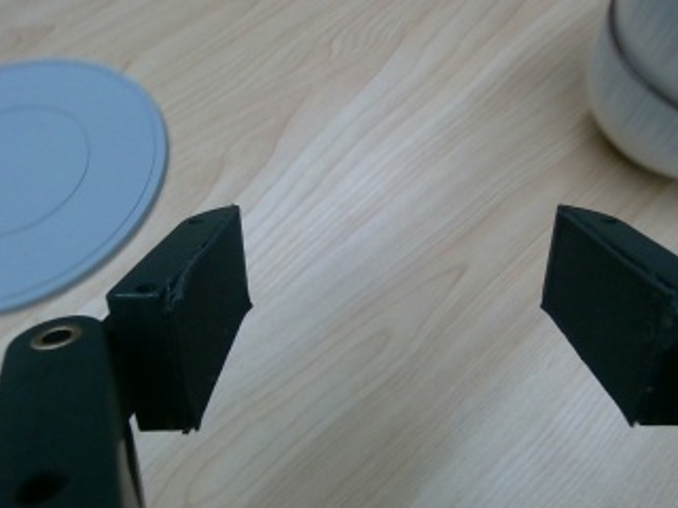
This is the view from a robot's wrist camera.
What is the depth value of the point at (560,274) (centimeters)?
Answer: Roughly 10.1 cm
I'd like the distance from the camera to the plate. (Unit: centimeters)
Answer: Roughly 24.3 cm
